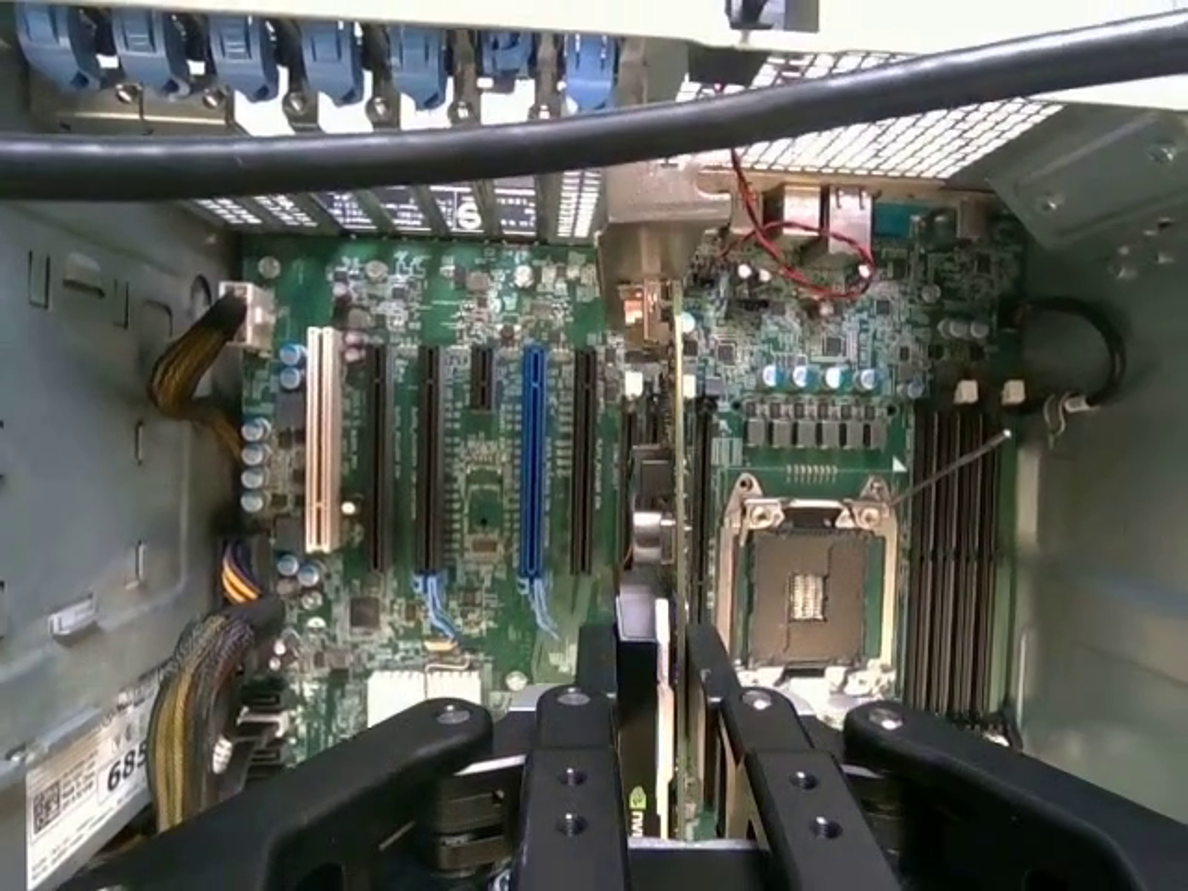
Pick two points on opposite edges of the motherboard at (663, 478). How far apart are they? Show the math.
Physical size ~ 27.3 cm
Edges: (241, 500), (912, 466)
Apparent size = sqrt((912 - 241)**2 + (500 - 466)**2) = 672 px
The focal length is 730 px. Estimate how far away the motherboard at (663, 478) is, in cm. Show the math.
Depth = focal length * physical size / apparent size = 730 * 27.3 / 672 = 29.7 cm
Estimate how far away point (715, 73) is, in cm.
16.6
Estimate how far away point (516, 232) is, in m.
0.28
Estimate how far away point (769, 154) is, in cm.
24.8
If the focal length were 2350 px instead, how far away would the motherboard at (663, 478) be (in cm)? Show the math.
Depth = focal length * physical size / apparent size = 2350 * 27.3 / 672 = 95.5 cm
